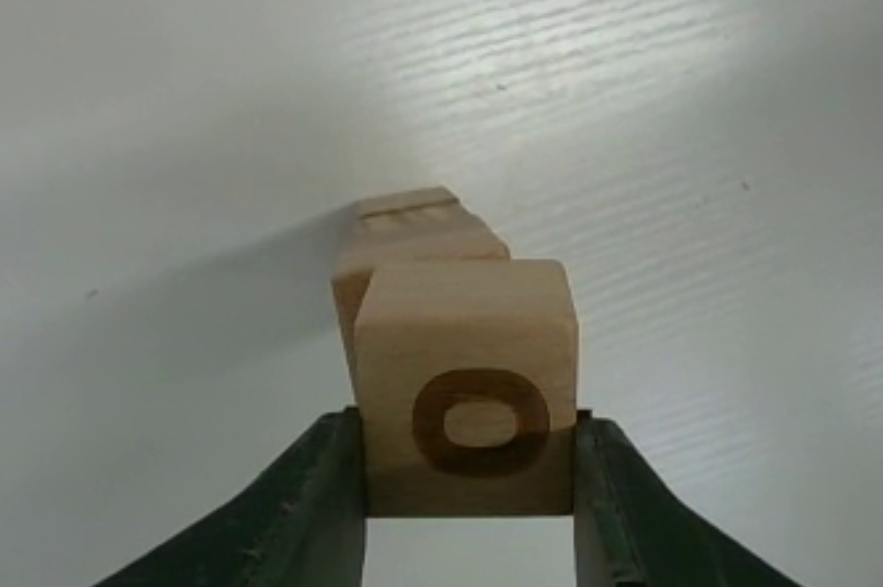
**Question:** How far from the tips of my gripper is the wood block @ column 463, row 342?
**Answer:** 0.017 m

